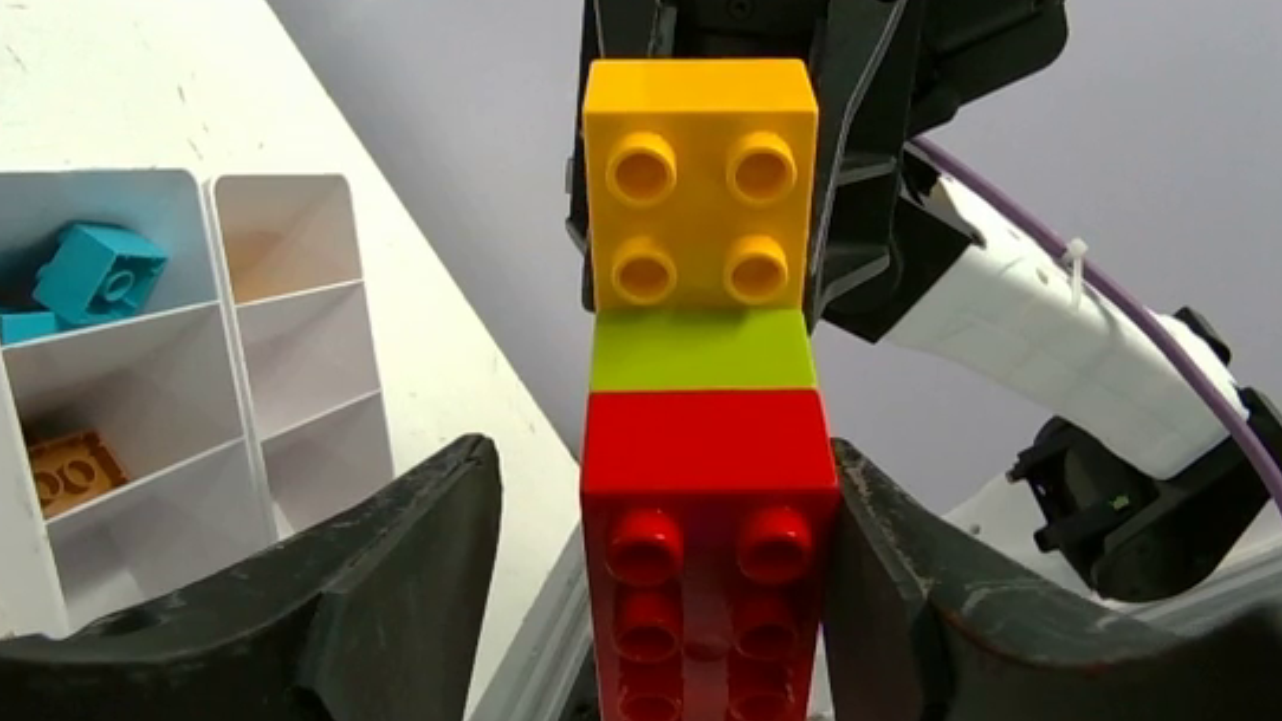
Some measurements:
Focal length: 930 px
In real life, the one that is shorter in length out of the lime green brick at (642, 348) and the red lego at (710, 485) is the lime green brick.
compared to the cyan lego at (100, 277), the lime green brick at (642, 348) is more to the right in this shot.
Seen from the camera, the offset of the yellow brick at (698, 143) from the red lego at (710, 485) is 0 centimetres left, 4 centimetres up and 1 centimetre forward.
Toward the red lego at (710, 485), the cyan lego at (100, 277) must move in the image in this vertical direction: down.
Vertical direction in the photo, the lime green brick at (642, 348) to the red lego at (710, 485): down.
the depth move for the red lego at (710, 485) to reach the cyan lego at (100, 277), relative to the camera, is farther
